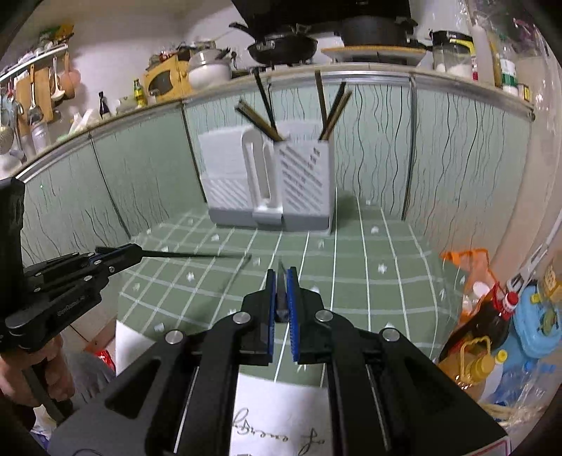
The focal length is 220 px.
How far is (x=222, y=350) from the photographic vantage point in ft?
0.199

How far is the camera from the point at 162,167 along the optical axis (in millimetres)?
800

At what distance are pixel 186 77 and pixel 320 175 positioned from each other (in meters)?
1.101

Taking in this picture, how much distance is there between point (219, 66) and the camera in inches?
26.27

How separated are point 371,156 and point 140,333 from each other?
0.694m

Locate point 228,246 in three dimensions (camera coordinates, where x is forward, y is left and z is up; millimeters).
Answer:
(374, 89, -38)

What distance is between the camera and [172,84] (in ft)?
3.023

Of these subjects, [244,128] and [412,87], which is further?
[412,87]

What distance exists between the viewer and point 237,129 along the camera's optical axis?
0.346 m

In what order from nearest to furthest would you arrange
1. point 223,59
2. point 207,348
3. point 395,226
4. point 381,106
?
point 207,348 → point 395,226 → point 381,106 → point 223,59

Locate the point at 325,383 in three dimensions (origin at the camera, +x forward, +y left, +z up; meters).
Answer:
(0.171, -0.047, -0.162)

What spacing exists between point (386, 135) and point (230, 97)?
0.553 metres

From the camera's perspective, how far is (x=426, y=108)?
1.356 feet

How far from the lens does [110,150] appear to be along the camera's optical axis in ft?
1.867

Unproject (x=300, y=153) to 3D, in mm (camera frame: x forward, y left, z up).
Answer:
(299, -32, 103)

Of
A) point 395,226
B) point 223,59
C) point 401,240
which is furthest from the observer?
point 223,59

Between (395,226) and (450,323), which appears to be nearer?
(450,323)

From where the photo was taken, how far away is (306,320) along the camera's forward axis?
8.1cm

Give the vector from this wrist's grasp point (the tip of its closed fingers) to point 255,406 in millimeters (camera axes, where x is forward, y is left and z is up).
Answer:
(28, 24, -144)

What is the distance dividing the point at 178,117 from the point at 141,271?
763 millimetres

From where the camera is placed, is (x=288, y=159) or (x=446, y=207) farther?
(x=446, y=207)

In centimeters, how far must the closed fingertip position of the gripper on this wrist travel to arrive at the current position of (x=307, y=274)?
17.9

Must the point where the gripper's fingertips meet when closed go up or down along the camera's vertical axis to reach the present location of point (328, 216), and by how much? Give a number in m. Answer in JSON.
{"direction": "up", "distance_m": 0.049}

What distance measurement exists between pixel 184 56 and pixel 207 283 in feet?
3.970

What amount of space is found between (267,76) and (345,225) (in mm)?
554

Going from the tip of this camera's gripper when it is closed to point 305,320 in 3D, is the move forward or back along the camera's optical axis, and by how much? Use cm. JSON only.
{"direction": "back", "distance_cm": 4.9}

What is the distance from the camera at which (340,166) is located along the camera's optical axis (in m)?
0.656
